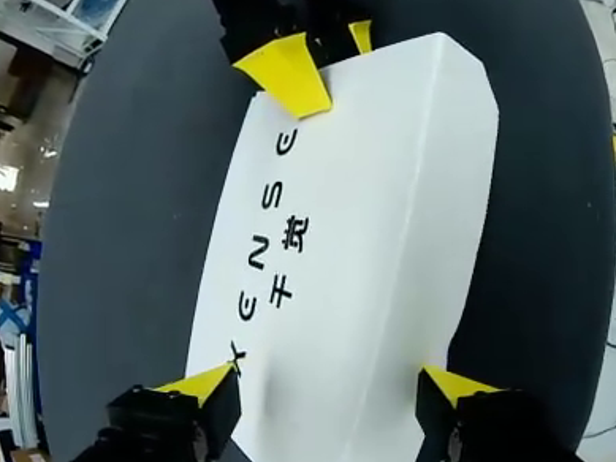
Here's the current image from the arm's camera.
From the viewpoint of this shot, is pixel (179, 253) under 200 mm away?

No.

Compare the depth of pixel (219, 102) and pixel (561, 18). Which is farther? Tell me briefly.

Pixel (219, 102), it's more distant.

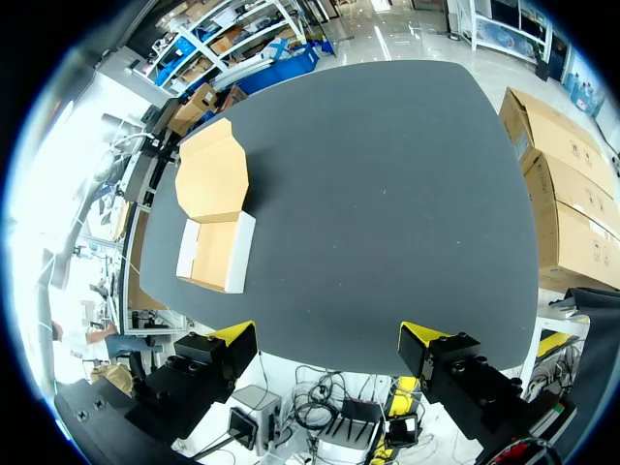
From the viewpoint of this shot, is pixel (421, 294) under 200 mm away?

No.

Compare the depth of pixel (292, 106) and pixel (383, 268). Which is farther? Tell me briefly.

Pixel (292, 106), it's more distant.

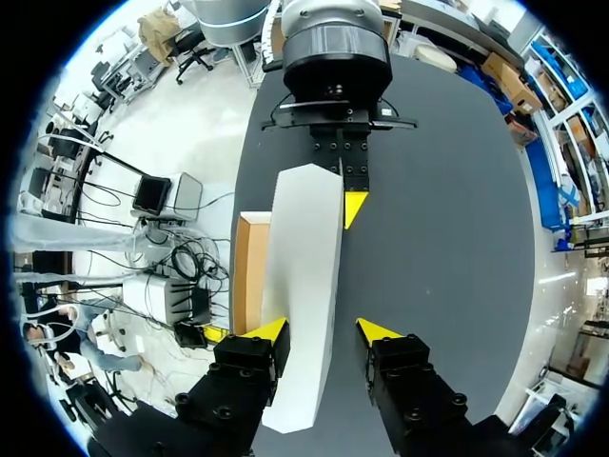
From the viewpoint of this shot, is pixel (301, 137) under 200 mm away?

No.

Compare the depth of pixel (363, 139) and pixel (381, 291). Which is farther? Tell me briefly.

Pixel (381, 291), it's more distant.

